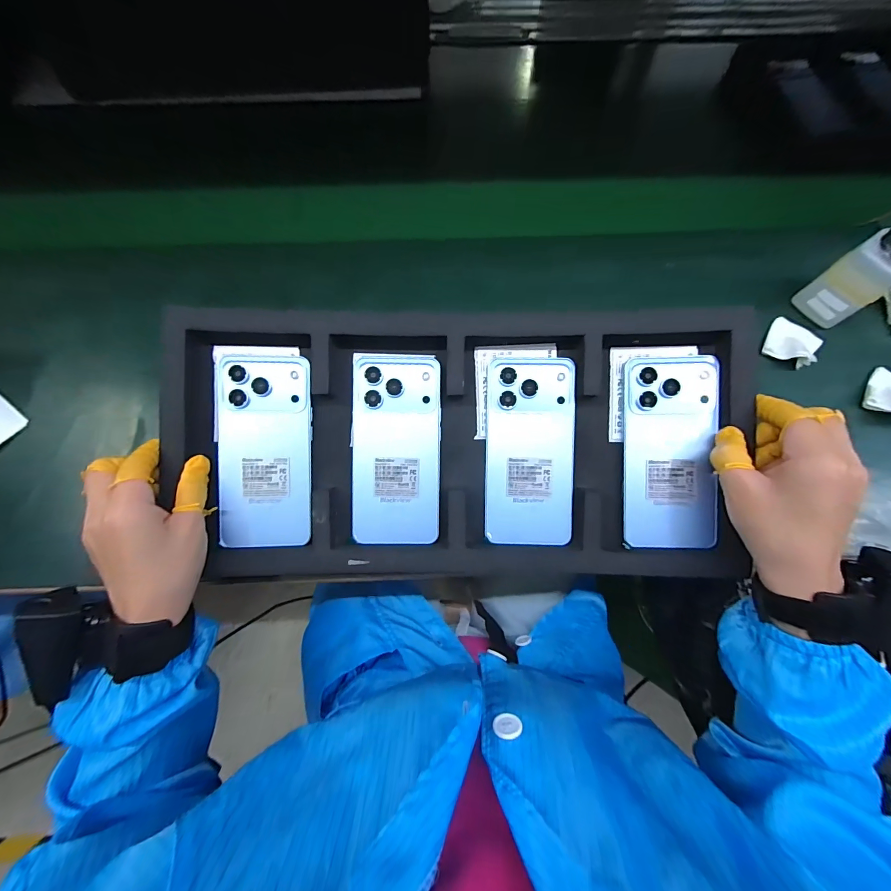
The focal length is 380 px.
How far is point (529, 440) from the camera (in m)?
0.326
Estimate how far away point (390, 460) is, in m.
0.325
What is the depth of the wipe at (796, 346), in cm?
41.1
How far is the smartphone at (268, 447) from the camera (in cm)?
32.2
